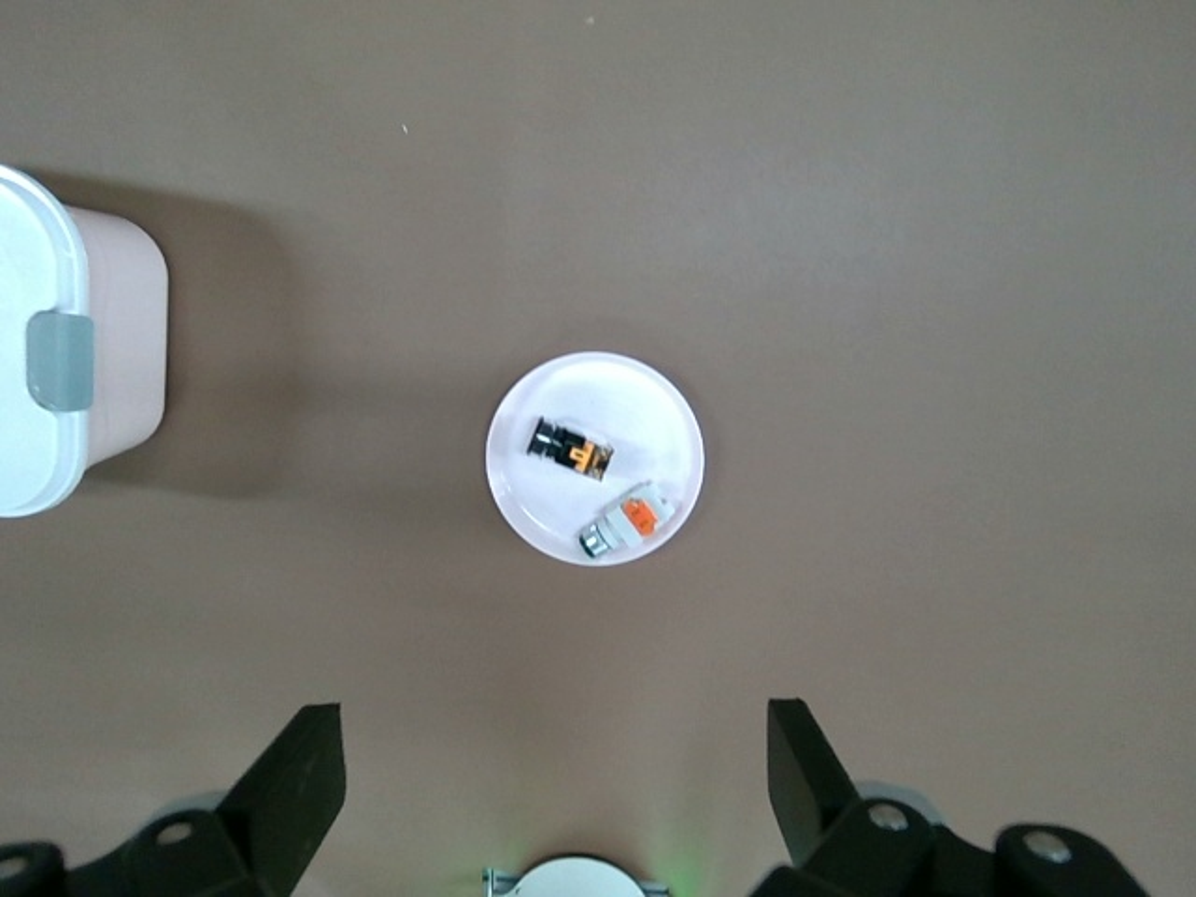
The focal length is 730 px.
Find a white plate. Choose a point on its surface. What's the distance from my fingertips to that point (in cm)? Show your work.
Where the fingertips would meet: at (555, 714), depth ≈ 16.4 cm
White plate: at (608, 397), depth ≈ 61.3 cm
Forward = object depth − fingertip depth = 61.3 − 16.4 = 44.9 cm
Right of the fingertips ≈ 1.6 cm
Down from the fingertips ≈ -10.6 cm
Total distance = √(forward² + right² + down²) = √(44.9² + 1.6² + (-10.6)²) = 46.2 cm
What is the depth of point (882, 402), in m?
0.608
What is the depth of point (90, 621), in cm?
69.0
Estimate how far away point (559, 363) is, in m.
0.602
